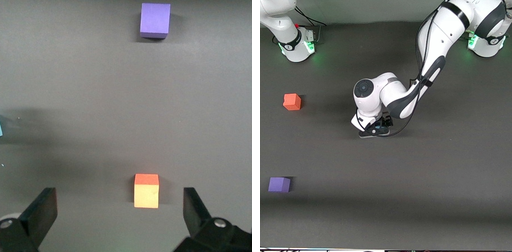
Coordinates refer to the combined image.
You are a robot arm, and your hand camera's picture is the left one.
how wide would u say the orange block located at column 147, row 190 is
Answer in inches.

~2.4 inches

